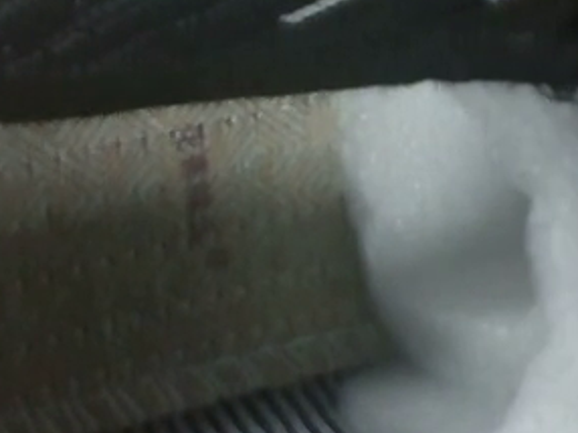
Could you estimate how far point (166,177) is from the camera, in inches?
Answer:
Around 6.2 in.
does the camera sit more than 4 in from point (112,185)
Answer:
yes
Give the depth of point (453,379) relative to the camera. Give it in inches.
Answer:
About 6.1 in from the camera.
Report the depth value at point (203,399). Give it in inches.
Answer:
6.6 in.
